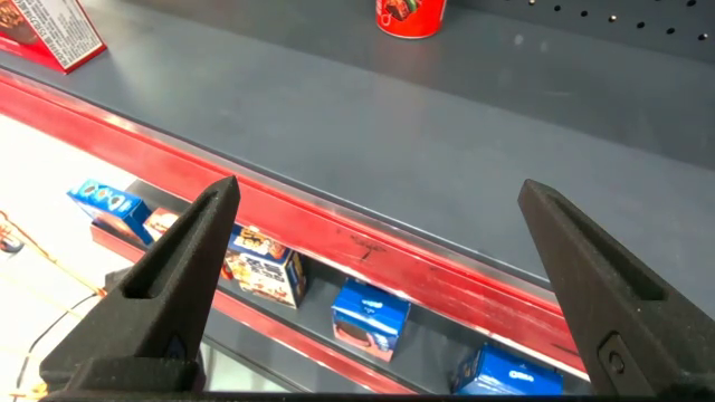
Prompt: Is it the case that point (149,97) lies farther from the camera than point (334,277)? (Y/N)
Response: N

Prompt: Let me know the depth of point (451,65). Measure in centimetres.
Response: 37.7

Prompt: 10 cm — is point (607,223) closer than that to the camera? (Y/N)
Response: N

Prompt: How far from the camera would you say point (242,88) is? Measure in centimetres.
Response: 34.1

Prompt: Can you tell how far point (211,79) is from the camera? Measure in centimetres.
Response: 34.7

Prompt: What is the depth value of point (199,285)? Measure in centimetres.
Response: 9.1

